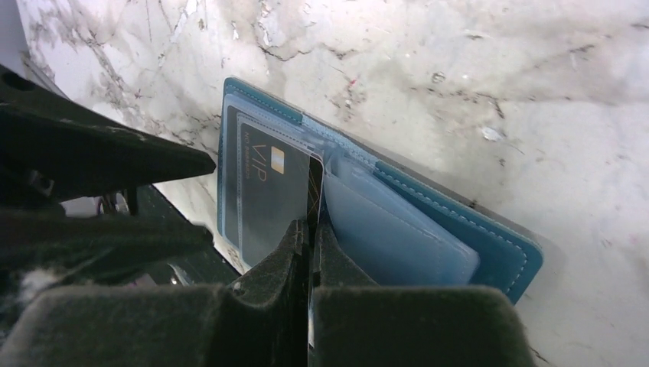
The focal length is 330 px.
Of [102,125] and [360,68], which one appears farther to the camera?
[102,125]

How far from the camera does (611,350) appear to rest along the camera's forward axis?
0.091 metres

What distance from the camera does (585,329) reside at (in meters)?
0.094

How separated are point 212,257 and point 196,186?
0.056 m

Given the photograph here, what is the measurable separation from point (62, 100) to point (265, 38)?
89 mm

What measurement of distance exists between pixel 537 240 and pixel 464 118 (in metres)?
0.042

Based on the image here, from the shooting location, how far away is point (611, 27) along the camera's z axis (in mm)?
74

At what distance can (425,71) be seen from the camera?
0.104m

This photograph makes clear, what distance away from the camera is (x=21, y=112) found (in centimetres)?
12.3

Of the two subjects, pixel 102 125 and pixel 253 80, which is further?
pixel 253 80

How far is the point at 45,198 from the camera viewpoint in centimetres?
15.7

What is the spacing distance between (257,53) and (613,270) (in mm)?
152

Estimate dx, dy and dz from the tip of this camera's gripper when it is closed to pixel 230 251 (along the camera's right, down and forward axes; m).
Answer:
(-0.060, 0.026, 0.077)

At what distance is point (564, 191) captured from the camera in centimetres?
8.8

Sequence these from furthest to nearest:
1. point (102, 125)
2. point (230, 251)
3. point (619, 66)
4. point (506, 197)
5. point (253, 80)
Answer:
1. point (230, 251)
2. point (253, 80)
3. point (102, 125)
4. point (506, 197)
5. point (619, 66)

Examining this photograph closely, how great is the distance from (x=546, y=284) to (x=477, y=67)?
67mm

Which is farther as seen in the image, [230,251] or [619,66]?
[230,251]

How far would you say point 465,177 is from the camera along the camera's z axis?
10.5 cm

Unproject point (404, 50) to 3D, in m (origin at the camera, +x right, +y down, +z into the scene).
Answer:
(0.025, -0.044, 0.107)

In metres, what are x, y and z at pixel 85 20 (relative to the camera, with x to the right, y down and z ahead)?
(-0.214, -0.147, 0.291)

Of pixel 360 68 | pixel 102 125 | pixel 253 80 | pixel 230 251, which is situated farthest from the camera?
pixel 230 251

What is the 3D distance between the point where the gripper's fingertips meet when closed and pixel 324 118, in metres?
0.048

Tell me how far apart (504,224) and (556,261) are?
16 mm

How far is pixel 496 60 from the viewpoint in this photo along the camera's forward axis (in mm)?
90

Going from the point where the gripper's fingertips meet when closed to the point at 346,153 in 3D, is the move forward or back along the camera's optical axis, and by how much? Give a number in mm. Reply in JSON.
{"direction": "back", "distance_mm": 22}

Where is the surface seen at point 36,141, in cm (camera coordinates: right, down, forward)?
(-11.8, -1.8, 13.3)

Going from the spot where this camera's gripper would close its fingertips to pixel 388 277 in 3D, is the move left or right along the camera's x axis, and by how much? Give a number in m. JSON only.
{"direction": "right", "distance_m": 0.027}
